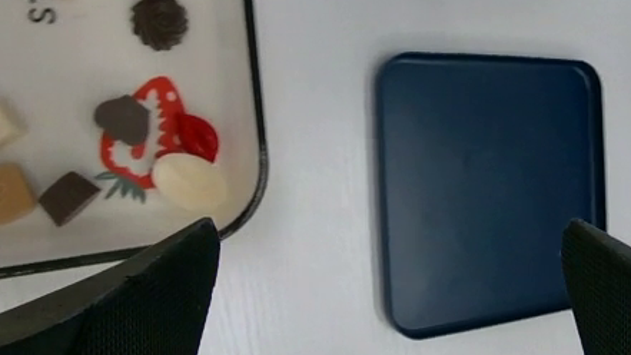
Say someone nudges the blue lid straight toward the middle of the picture. Would it slide left or right?
Answer: left
From the camera's view, does the blue lid add to the count of things on the gripper's right side?
Answer: yes
